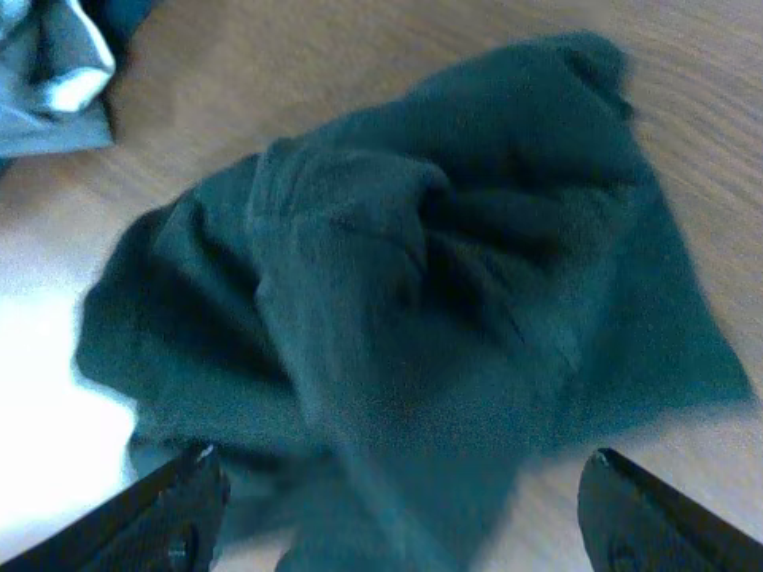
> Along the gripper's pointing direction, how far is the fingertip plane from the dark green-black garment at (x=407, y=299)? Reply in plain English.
Counting only the direction the gripper points, the dark green-black garment is ahead of the jaw tips by 76 millimetres.
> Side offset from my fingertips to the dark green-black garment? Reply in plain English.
Measured sideways from the fingers, the position of the dark green-black garment is 2 millimetres right.
